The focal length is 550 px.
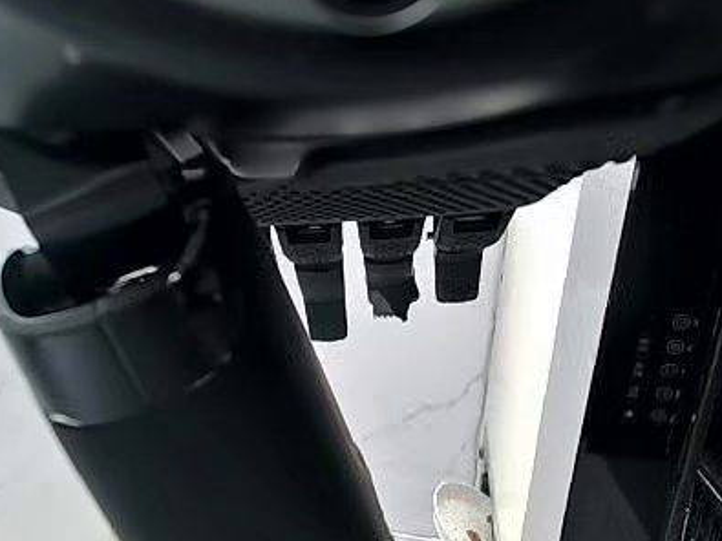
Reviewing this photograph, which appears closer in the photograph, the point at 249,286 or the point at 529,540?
the point at 249,286

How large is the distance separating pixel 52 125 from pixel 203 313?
23 millimetres

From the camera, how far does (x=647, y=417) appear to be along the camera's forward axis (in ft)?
1.855

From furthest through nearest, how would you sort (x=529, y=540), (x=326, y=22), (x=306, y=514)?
(x=529, y=540)
(x=306, y=514)
(x=326, y=22)

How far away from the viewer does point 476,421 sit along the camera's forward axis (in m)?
1.114

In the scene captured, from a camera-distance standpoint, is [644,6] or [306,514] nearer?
[644,6]

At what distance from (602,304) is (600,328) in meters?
0.022

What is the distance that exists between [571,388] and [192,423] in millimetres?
526

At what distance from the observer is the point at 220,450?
0.064m

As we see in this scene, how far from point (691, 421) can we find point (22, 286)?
0.638 meters

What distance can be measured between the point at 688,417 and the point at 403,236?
54.3 centimetres

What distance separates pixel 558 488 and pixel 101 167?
59.1cm

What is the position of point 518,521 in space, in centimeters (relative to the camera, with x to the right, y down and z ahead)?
(16.9, 26.8, 57.5)

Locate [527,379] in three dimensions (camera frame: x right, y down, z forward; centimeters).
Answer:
(17.7, 11.7, 59.6)

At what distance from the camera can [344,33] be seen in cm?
4.9

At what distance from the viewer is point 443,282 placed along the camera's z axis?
0.177 meters

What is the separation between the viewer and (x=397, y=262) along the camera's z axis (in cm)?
15.6

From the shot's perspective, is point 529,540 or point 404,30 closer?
point 404,30

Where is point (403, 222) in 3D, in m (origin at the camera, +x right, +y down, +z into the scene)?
(0.010, -0.011, 0.136)

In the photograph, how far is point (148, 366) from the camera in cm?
5.9

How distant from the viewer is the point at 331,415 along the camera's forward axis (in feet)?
0.258

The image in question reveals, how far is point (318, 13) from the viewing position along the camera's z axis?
0.157ft

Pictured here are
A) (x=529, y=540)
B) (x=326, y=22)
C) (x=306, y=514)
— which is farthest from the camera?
(x=529, y=540)
